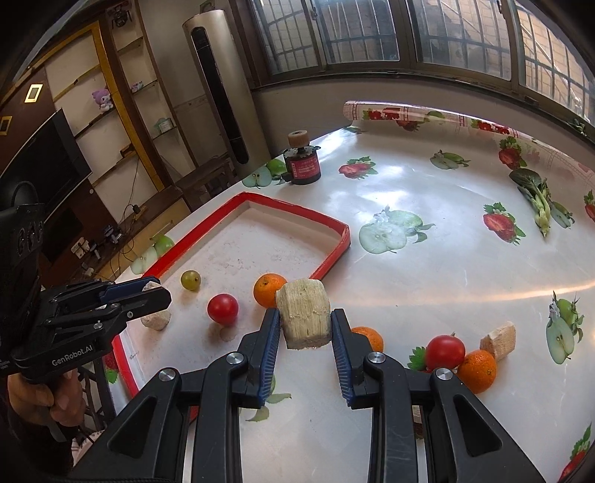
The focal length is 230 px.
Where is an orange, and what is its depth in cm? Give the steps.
Position in the image: (265, 287)
Opposite edges: (261, 305), (274, 274)
Apparent size = sqrt((274 - 261)^2 + (305 - 274)^2) = 34 px
True size ≈ 3.4 cm
Distance = focal length * true size / apparent size = 230 * 3.4 / 34 = 23.0 cm
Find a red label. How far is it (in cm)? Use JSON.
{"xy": [304, 168], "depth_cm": 36.9}
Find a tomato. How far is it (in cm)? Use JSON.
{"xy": [222, 309], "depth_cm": 21.4}
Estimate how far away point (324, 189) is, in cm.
36.8
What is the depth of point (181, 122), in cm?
160.0
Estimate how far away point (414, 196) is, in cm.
30.7
